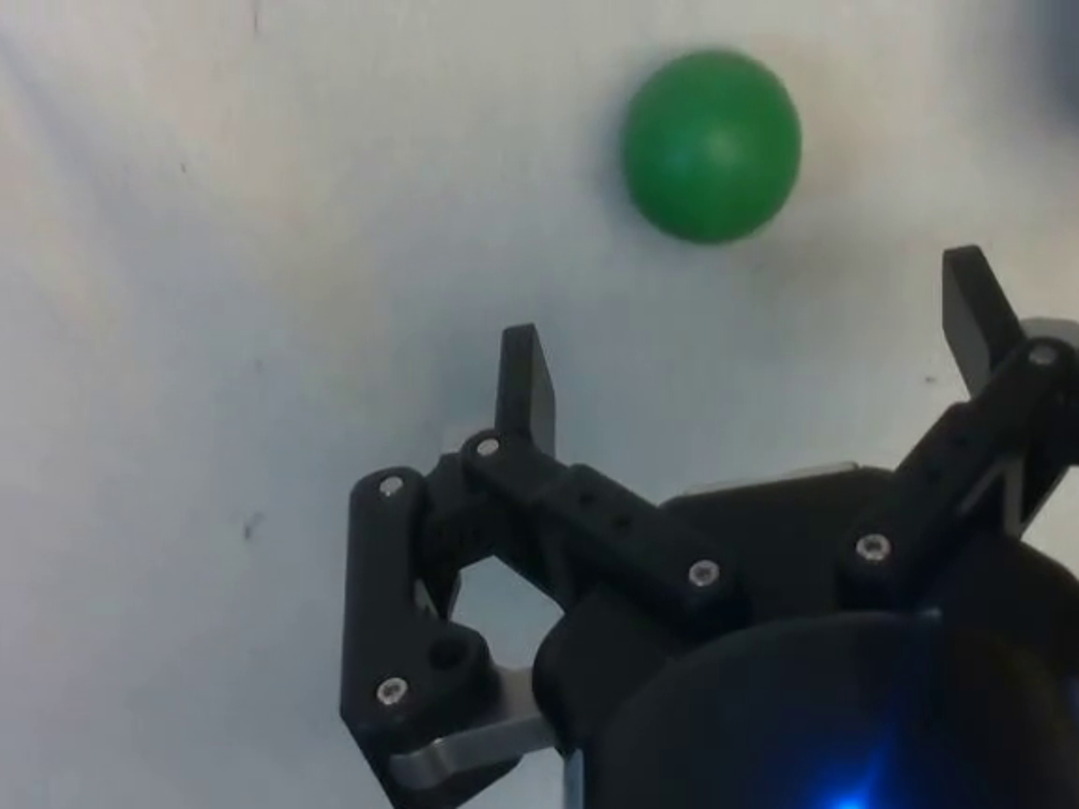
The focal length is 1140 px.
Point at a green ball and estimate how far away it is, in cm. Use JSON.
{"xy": [714, 139], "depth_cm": 25.7}
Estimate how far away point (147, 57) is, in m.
0.28
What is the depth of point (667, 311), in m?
0.33
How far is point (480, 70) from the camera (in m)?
0.28
